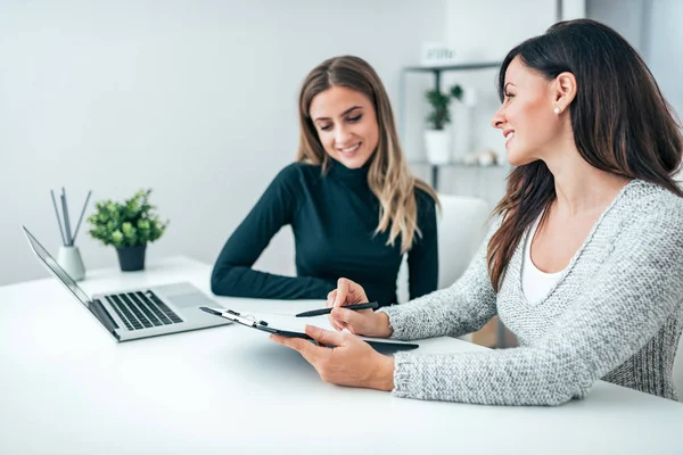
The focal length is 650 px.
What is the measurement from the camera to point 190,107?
280 centimetres

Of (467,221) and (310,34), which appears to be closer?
(467,221)

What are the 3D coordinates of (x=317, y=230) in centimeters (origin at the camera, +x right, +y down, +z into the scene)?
(-7, 1, 181)

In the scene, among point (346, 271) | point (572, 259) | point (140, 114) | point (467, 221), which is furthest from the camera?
point (140, 114)

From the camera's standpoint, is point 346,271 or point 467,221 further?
point 467,221

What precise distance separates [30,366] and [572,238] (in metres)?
0.96

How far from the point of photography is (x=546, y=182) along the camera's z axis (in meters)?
1.25

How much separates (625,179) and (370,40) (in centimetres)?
250

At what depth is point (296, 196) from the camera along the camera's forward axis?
73.4 inches

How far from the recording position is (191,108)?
2.80 metres

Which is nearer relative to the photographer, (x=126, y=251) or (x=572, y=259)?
(x=572, y=259)

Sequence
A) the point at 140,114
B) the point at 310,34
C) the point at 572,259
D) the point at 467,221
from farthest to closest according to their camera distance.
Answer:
the point at 310,34, the point at 140,114, the point at 467,221, the point at 572,259

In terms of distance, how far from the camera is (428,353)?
3.76 ft

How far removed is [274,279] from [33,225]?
1.31m

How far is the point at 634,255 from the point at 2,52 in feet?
7.30

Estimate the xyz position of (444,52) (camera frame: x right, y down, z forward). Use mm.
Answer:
(557, -945, 3492)

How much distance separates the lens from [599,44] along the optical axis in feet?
3.37

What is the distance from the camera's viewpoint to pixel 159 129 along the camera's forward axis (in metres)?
2.72

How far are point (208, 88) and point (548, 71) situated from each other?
203cm

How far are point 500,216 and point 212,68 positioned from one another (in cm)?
187

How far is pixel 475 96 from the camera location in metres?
3.61

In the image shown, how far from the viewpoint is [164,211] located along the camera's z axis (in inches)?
109

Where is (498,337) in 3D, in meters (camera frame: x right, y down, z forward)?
(0.79, 0.56, 3.27)
